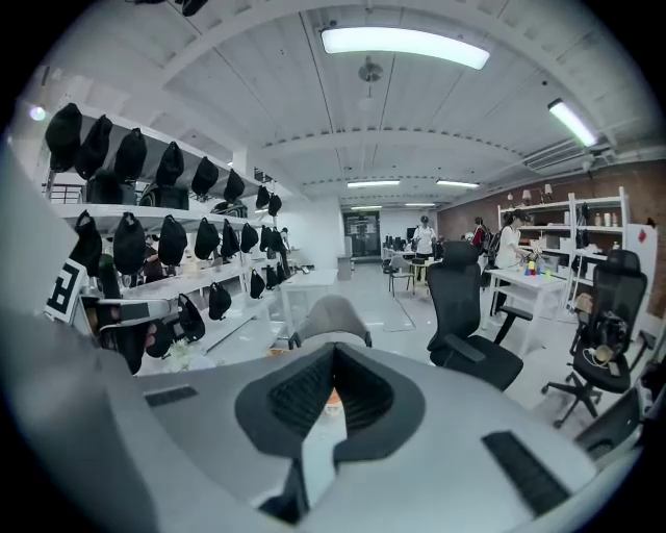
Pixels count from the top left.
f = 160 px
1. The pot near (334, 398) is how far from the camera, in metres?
0.375
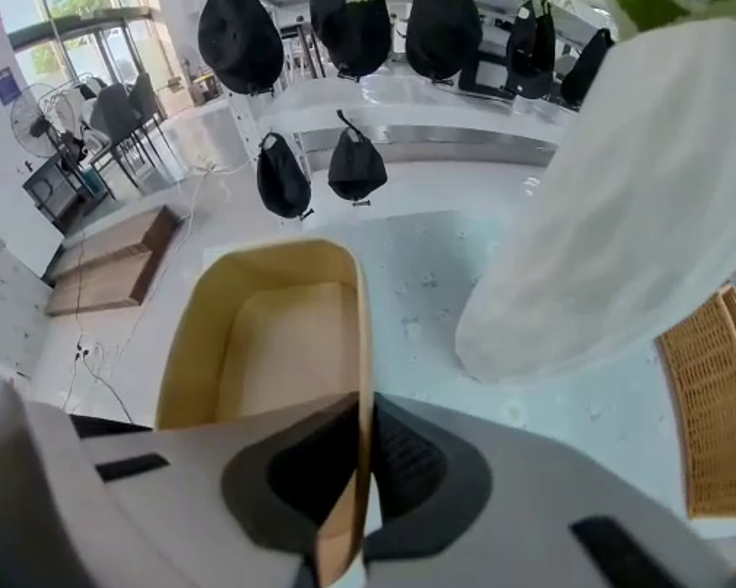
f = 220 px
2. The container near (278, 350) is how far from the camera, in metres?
0.143
